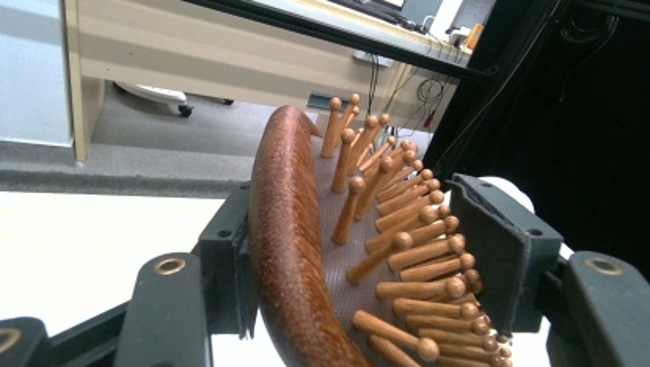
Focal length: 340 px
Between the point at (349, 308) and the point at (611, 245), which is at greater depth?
the point at (611, 245)

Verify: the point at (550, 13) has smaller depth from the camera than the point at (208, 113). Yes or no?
yes

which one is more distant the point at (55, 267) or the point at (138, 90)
the point at (138, 90)

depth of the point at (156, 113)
1635mm

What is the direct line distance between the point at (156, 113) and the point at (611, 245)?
1906mm

